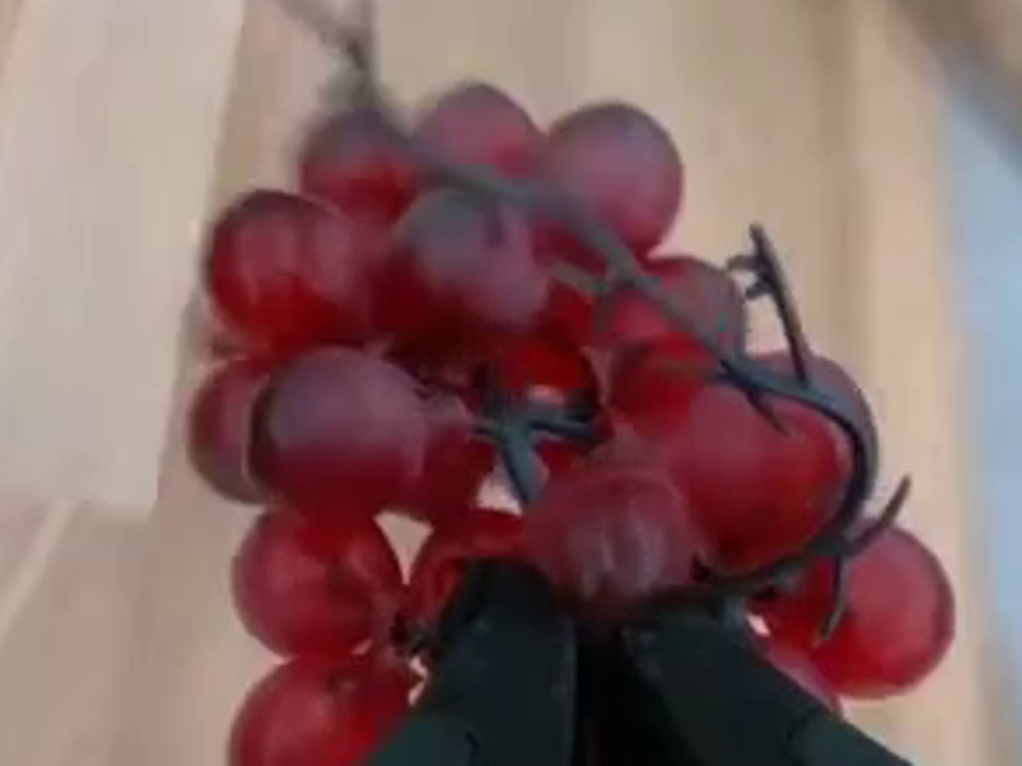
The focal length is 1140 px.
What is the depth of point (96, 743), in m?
0.191
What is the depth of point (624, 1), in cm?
26.3
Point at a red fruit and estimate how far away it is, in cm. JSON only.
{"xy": [320, 589], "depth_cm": 11.0}
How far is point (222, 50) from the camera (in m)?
0.244
